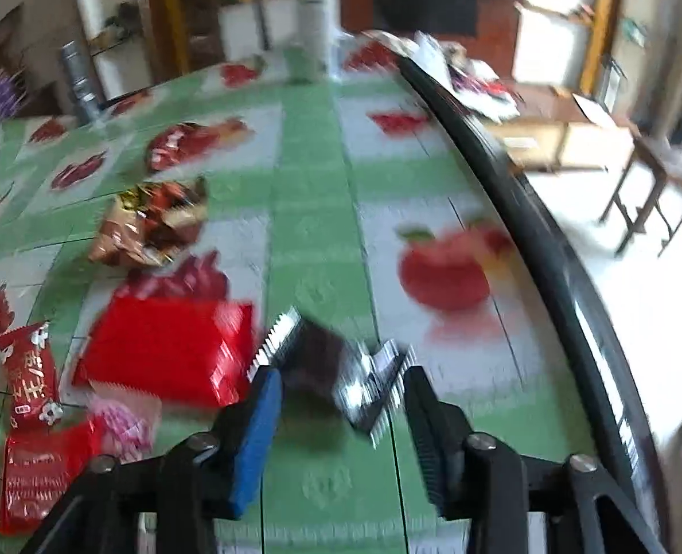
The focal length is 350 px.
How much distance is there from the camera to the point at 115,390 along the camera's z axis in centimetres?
14.5

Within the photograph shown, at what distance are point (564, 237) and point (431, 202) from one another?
0.11m

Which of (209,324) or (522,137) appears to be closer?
(209,324)

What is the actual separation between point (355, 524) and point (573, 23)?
2.27 m

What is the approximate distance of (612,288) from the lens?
1042 mm

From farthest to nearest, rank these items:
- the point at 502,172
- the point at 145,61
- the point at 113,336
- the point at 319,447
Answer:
the point at 145,61, the point at 502,172, the point at 113,336, the point at 319,447

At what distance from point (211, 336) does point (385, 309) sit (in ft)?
0.30

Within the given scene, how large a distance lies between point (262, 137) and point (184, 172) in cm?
8.4

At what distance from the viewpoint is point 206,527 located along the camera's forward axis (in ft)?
0.17

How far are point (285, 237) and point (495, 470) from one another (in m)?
0.19

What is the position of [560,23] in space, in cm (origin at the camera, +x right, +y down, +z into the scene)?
(117.8, -137.6, 125.6)

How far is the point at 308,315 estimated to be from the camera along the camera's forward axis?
0.19m

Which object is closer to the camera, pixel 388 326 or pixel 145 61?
pixel 388 326

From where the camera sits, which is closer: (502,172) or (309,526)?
(309,526)

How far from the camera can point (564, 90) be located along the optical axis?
5.026 feet

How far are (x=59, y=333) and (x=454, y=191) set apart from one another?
11.99 inches

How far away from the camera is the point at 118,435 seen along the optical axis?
12.2 centimetres

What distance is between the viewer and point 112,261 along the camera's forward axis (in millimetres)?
186

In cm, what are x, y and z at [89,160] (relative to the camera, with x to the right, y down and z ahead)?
(-31.5, -14.8, 34.5)

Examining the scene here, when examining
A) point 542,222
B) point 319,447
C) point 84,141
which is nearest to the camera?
point 319,447

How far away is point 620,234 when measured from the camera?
1223 mm

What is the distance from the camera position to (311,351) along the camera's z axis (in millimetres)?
155

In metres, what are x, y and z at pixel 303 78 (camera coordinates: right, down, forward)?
(-0.051, -0.273, 0.431)
